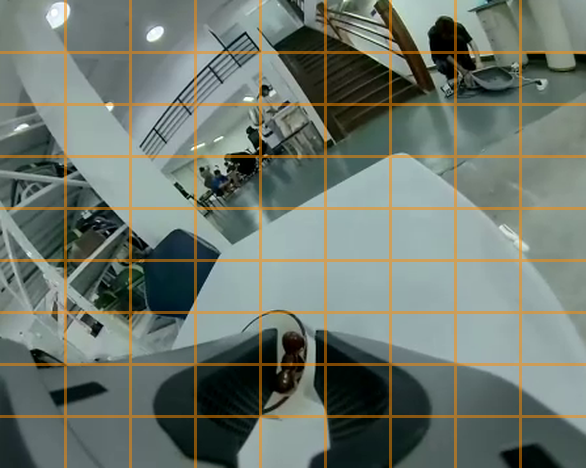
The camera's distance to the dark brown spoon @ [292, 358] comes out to 9.9 cm.
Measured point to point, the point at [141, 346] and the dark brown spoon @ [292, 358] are 105.3 cm apart.
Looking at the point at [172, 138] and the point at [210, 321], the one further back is the point at [172, 138].
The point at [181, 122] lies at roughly 586.8 cm from the camera.
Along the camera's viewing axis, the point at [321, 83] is 304.9 cm out.
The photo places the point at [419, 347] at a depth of 14.0 cm.
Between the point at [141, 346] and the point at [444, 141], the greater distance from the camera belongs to the point at [444, 141].
